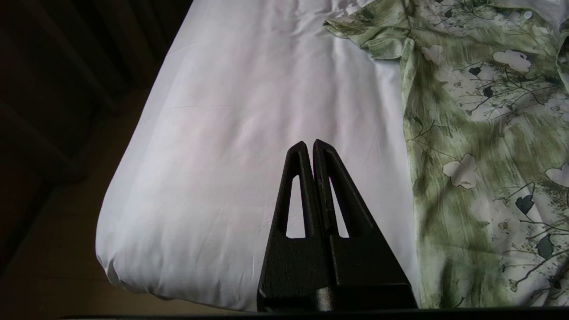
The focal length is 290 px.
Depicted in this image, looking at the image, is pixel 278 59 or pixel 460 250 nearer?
pixel 460 250

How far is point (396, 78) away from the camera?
0.437 m

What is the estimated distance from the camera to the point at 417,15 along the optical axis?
540mm

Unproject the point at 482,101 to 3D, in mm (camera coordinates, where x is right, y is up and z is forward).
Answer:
(274, 90, 394)

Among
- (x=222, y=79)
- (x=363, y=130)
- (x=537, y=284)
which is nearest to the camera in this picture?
(x=537, y=284)

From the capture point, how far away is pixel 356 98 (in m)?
0.411

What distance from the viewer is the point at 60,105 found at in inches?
43.69

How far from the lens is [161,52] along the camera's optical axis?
1.591 m

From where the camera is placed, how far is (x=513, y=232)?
29.7 centimetres

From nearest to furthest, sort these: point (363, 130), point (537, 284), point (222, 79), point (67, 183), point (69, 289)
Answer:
point (537, 284) < point (363, 130) < point (222, 79) < point (69, 289) < point (67, 183)

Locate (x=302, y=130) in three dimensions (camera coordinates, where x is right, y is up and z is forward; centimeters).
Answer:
(2.4, 4.7, 37.8)

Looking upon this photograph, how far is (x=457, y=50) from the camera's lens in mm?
456

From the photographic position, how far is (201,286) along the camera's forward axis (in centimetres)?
30.2

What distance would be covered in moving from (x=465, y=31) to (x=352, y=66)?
211 millimetres

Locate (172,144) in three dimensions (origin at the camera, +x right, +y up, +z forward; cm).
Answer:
(-13.9, 2.8, 36.5)

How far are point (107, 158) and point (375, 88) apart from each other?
4.055 feet

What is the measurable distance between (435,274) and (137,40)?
1546 mm

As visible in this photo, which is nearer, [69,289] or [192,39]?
[192,39]

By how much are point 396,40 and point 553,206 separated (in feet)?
0.963

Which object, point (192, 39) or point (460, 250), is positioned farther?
point (192, 39)

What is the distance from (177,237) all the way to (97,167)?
1.150 meters

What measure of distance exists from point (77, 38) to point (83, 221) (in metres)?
0.731

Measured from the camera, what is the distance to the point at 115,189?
1.106ft
